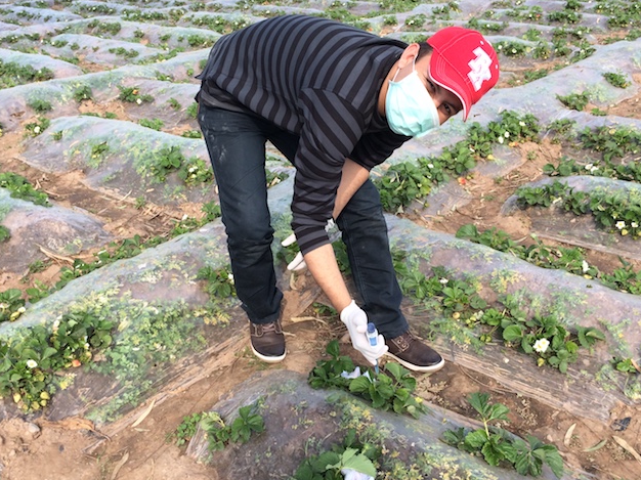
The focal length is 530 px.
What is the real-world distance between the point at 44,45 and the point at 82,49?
4.44 ft

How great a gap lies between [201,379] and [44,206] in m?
3.08

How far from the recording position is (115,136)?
22.3ft

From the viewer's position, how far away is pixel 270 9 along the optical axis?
15.8 m

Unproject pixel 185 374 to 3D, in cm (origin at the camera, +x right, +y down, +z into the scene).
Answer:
(-96, 96, 373)

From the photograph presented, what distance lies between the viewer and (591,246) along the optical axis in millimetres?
5139

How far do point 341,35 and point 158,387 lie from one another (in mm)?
2598

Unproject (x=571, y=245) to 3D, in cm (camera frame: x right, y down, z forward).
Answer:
(245, 5, 521)

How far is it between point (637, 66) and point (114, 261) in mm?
9198

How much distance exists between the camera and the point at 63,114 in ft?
27.7

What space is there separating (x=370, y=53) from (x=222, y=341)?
245 centimetres

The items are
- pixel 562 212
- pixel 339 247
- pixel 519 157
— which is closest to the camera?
pixel 339 247

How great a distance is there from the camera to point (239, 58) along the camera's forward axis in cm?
285

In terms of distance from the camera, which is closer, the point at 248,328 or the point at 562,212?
the point at 248,328

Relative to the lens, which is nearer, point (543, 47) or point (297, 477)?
point (297, 477)

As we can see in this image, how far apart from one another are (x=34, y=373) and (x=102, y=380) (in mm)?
423

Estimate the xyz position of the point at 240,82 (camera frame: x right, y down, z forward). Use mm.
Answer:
(-435, -852, 2819)

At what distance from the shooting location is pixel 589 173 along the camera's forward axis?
610 cm

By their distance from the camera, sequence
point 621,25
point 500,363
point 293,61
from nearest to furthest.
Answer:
1. point 293,61
2. point 500,363
3. point 621,25

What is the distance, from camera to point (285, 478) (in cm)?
287

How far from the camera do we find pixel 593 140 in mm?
6733

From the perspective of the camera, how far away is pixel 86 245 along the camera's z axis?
5204 mm

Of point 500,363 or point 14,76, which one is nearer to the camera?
point 500,363
